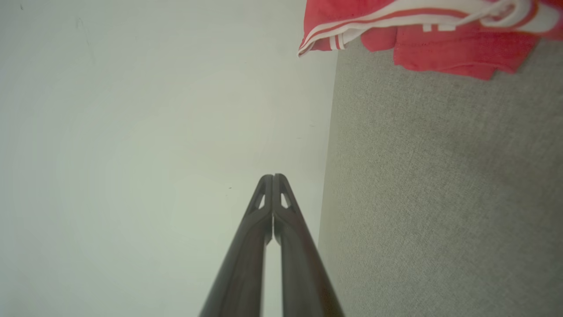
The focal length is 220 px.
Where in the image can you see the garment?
(440, 51)

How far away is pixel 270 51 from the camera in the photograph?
444 mm
